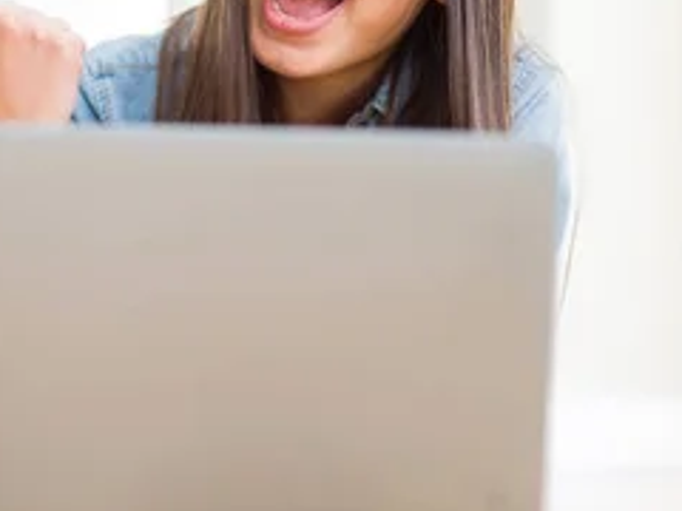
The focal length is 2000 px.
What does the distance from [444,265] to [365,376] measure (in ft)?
0.21

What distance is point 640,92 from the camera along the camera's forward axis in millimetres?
3073

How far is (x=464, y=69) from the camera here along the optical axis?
1.63 meters

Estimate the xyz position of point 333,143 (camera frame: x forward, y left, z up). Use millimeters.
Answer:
(876, 3, 49)

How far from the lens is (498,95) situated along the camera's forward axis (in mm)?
1659

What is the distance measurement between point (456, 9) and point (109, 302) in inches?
30.9

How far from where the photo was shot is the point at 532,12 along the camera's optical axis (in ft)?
9.85

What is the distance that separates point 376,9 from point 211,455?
2.55 ft

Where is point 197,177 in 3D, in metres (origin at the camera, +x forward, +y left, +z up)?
(0.88, 0.06, 0.03)

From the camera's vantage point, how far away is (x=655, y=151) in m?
3.09

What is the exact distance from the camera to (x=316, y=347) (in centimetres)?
90

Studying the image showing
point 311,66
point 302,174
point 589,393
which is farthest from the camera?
point 589,393

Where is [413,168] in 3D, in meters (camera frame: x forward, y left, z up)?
(0.87, -0.03, 0.04)

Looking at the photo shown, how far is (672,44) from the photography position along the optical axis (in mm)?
3117

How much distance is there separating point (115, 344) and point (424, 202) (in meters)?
0.15

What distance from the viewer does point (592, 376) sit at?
9.91ft

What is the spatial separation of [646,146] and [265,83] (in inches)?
57.9

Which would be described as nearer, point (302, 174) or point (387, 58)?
point (302, 174)

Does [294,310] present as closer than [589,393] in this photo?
Yes

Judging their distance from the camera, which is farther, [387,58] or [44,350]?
[387,58]

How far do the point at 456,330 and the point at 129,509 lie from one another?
0.18 metres

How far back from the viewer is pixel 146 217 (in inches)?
34.8

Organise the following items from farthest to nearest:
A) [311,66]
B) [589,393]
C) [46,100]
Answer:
[589,393] → [311,66] → [46,100]
